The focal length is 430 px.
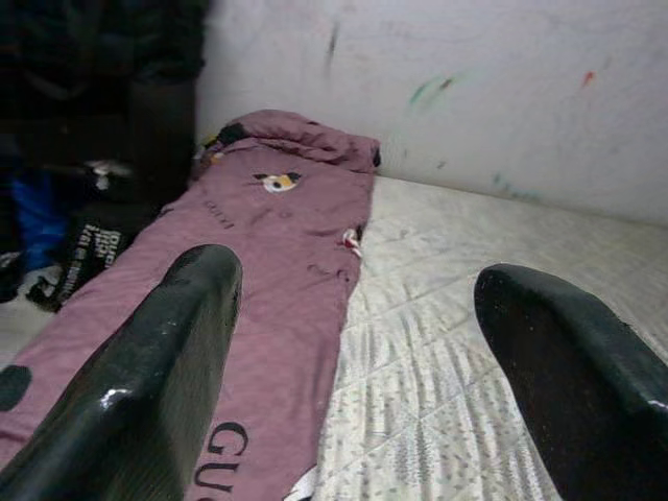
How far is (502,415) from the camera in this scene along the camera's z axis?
1.942ft

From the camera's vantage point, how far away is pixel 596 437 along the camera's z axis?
6.2 cm

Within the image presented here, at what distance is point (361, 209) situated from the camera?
3.453ft

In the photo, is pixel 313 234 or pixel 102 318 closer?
pixel 102 318

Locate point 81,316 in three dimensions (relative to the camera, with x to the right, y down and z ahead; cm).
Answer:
(-37.3, 9.8, 62.0)

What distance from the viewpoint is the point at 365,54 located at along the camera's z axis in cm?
122.3

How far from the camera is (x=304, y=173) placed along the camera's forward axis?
46.00 inches

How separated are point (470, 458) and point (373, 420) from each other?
0.419 ft

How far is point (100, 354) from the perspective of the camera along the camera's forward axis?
0.061m

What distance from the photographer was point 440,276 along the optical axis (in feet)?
2.918

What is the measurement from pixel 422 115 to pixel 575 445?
1.322 metres

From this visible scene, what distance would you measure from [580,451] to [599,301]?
2.6cm

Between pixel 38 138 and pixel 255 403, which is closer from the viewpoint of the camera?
pixel 255 403

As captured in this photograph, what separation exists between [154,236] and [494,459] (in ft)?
2.284

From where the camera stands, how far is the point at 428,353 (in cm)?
68.1

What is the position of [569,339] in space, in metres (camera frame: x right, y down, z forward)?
(0.037, 0.014, 0.067)

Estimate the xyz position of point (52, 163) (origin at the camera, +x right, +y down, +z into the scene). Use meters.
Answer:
(-0.706, -0.218, 1.051)

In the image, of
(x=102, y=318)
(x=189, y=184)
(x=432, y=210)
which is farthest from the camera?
(x=189, y=184)

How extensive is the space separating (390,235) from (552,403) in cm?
94.9

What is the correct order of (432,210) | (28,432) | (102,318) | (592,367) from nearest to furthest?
(592,367) → (28,432) → (102,318) → (432,210)

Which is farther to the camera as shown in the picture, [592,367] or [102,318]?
[102,318]

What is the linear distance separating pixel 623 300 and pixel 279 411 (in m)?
0.814

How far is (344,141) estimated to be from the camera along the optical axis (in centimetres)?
125.1
